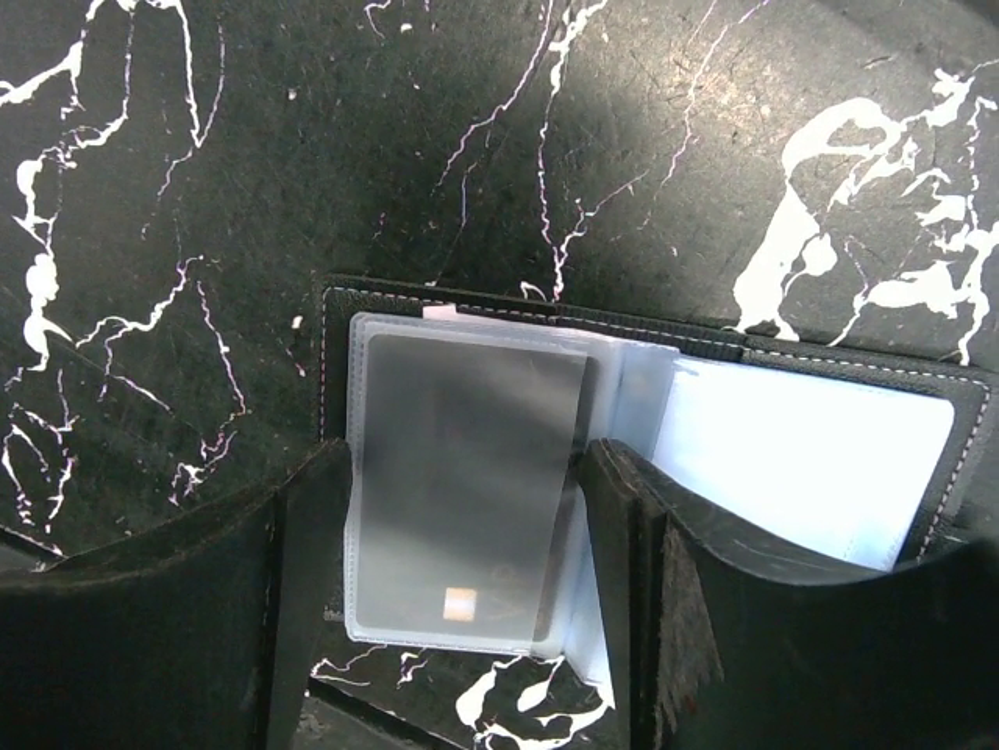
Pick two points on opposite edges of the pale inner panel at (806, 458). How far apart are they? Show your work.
Physical span ≈ 6.5 cm
Opposite edges: (661, 423), (924, 487)
Apparent span = √((924 − 661)² + (487 − 423)²) = 271 px
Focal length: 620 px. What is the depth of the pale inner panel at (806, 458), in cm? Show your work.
Depth = focal length × physical span / apparent span = 620 × 6.5 / 271 = 14.9 cm
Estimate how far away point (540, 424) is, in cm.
14.7
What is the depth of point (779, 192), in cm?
12.9
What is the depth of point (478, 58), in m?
0.128
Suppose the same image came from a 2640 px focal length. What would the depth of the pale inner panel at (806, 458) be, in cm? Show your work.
Depth = focal length × physical span / apparent span = 2640 × 6.5 / 271 = 63.3 cm
